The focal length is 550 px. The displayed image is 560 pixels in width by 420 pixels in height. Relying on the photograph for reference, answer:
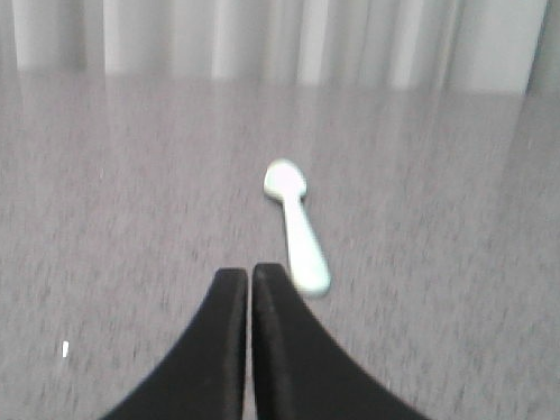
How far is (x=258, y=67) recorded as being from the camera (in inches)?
30.61

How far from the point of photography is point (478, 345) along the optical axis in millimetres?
305

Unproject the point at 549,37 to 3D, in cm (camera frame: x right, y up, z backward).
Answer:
(36.6, 23.6, -77.1)

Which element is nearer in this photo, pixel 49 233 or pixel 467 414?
pixel 467 414

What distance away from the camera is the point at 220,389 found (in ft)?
0.246

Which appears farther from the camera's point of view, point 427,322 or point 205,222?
point 205,222

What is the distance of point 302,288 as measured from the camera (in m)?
0.329

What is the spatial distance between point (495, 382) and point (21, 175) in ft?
1.195

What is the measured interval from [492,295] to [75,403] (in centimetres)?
23.8

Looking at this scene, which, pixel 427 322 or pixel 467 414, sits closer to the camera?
pixel 467 414

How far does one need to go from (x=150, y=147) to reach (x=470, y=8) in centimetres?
50.5

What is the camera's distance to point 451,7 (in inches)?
29.79

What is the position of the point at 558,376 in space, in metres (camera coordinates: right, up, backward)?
(0.135, -0.080, -0.291)

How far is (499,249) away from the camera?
39.6 cm

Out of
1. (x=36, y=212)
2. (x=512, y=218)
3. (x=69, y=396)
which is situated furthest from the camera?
(x=512, y=218)

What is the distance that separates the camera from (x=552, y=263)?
0.386m

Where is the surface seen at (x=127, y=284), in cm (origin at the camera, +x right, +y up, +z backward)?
(-8.9, -4.3, -32.3)

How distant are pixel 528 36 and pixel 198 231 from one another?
58.0 centimetres

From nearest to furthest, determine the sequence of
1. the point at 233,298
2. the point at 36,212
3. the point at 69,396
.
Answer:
the point at 233,298
the point at 69,396
the point at 36,212

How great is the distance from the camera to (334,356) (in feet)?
0.279

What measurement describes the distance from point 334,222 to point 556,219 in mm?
174

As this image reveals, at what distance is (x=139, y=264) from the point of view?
343mm

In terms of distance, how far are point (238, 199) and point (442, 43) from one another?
483mm
